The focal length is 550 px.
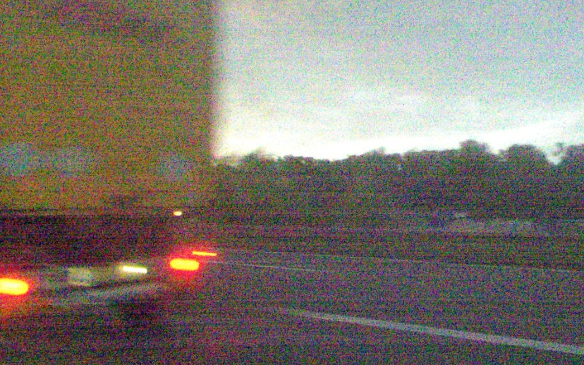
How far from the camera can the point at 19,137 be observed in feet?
15.2

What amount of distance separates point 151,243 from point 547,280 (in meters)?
7.23

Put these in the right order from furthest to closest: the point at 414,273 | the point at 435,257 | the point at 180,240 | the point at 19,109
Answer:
1. the point at 435,257
2. the point at 414,273
3. the point at 180,240
4. the point at 19,109

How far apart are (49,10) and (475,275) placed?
8841 millimetres

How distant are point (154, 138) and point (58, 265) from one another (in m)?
1.40

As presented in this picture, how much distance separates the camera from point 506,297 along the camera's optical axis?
802cm

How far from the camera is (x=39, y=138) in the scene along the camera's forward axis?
4412mm

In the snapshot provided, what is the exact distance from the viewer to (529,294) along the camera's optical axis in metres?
8.11

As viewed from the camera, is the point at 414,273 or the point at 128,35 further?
the point at 414,273

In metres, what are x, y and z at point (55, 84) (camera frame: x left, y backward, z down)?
(1.71, -4.43, -0.69)

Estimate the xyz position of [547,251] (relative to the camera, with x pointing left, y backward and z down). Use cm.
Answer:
(-631, -1271, 164)

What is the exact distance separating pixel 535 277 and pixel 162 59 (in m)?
8.49

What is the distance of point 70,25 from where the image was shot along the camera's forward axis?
4565 millimetres

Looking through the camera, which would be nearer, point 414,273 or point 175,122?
point 175,122

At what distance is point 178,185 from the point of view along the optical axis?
17.6 feet

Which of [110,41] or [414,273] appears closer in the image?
[110,41]

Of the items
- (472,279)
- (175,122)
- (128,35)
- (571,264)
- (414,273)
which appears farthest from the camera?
(571,264)

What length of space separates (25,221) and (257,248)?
1402 centimetres

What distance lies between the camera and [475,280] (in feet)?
32.2

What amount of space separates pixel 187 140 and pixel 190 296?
57.9 inches

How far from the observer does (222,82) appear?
577 cm

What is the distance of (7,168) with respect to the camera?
185 inches

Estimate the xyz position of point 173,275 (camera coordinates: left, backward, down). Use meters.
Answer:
(1.11, -5.54, 0.87)
